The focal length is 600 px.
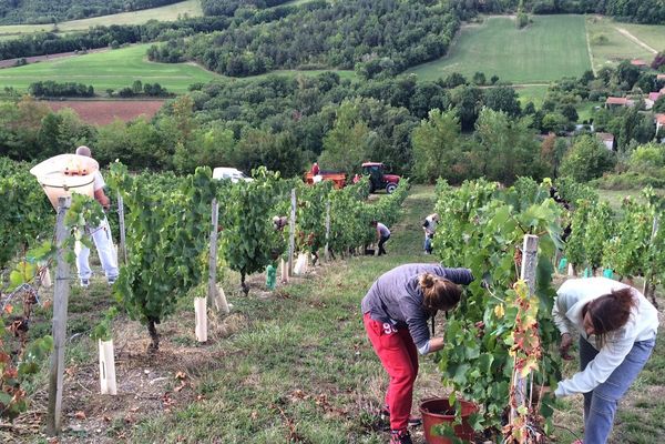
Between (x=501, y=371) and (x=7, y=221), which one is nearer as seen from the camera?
(x=501, y=371)

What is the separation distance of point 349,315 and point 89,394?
3.49m

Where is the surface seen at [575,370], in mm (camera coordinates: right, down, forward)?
(2350, 1429, 5816)

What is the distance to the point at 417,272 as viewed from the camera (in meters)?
4.01

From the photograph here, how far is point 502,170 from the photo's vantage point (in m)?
44.8

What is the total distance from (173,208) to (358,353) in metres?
2.34

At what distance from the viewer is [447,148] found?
149 feet

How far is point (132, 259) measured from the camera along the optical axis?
18.0ft

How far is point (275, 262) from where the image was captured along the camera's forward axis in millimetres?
8711

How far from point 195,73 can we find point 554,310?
2674 inches

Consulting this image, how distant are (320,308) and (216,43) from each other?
72.5 m

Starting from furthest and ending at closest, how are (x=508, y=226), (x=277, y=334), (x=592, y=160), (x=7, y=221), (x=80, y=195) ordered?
(x=592, y=160) > (x=7, y=221) > (x=277, y=334) > (x=80, y=195) > (x=508, y=226)

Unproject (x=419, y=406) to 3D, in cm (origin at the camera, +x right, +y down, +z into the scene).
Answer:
(64, 136, 445)

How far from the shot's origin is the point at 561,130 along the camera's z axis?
59281mm

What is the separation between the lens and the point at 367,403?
479 cm

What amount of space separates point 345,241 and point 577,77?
60985 mm

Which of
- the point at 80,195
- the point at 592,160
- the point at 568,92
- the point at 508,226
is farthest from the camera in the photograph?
the point at 568,92

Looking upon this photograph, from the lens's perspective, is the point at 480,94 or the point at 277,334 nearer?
the point at 277,334

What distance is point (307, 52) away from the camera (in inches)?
3056

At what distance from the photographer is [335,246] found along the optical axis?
1409 cm

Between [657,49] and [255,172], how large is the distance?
3086 inches

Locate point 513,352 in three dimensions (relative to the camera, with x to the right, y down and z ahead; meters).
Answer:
(0.98, 0.70, 3.24)

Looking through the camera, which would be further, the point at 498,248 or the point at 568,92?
the point at 568,92
